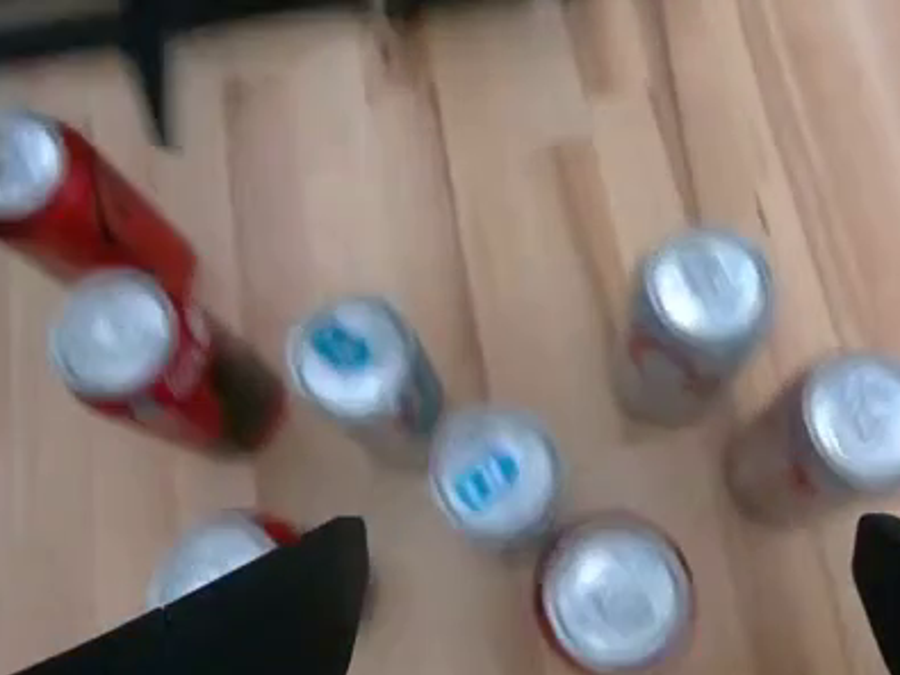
1. Moving the center of a region of interest from the silver can at column 705, row 281 over to the red can at column 46, row 197, is the horizontal move to the left or right?
[A] right
[B] left
[B] left
2. Is 'go left' good advice for getting the gripper to the red can at column 46, row 197, judging by the camera view?
[A] yes
[B] no
[A] yes
3. If the gripper moves left in the camera's view, relative to the silver can at column 705, row 281 is it heading toward it or away from it?
[A] toward it
[B] away from it
[B] away from it
